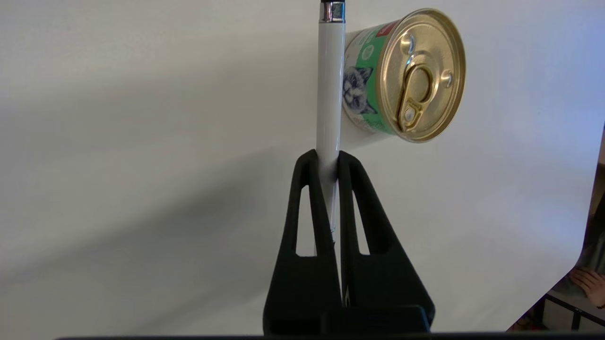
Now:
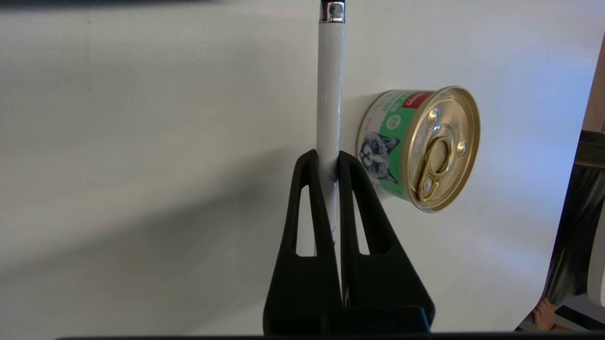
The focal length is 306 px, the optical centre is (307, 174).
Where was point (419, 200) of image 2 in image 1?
[401, 130]
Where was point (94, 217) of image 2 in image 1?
[90, 152]
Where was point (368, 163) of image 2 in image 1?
[350, 99]
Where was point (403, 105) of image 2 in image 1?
[377, 34]
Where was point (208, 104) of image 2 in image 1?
[181, 46]
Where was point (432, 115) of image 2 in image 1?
[405, 42]
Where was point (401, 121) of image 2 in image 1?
[374, 50]
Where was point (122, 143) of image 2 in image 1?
[105, 85]
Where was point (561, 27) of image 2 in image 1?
out of view
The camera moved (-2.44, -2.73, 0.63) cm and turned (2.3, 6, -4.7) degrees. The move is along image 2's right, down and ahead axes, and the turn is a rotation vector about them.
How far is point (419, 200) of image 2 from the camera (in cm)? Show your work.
Same point in image 1: (401, 130)
Lens distortion: small
Without the rotation = (401, 130) rotated by (-2.3, -6, 4.7) degrees = (369, 150)
Shift in x = 369 − 419 = -50 px
Pixels from centre = 369 − 307 = 62 px
Depth = (focal length × move right − pixels from centre × move ahead) ÷ shift = (306 × (-2.44) − 62 × 0.63) ÷ (-50) = (-746.64 − 39.06) ÷ (-50) = -785.7 ÷ (-50) = 15.7 cm
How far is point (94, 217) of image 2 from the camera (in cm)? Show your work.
Same point in image 1: (90, 152)
Lens distortion: small
Without the rotation = (90, 152) rotated by (-2.3, -6, 4.7) degrees = (41, 142)
Shift in y = 142 − 217 = -75 px
Pixels from centre = 142 − 174 = -32 px
Depth = (focal length × move down − pixels from centre × move ahead) ÷ shift = (306 × (-2.73) − (-32) × 0.63) ÷ (-75) = (-835.38 − (-20.16)) ÷ (-75) = -815.22 ÷ (-75) = 10.9 cm
